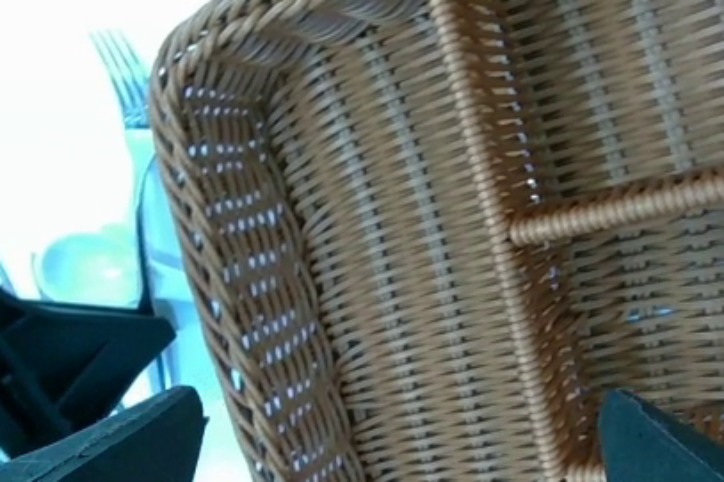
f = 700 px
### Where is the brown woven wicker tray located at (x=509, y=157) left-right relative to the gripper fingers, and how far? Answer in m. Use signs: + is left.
-0.033

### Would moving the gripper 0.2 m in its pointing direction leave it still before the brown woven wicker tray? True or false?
False

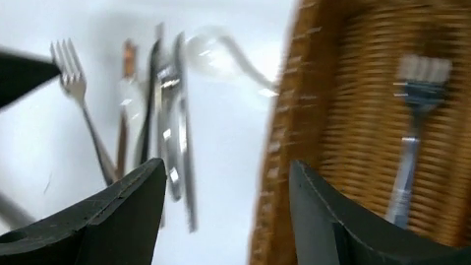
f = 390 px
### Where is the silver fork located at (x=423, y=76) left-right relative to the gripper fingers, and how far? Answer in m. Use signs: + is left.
-0.131

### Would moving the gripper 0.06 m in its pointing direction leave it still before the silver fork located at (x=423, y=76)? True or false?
True

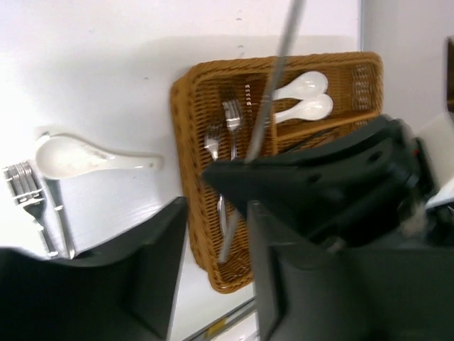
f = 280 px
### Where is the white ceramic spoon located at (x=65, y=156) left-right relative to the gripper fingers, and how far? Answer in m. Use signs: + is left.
0.154

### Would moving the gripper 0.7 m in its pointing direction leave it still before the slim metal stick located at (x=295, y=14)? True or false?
False

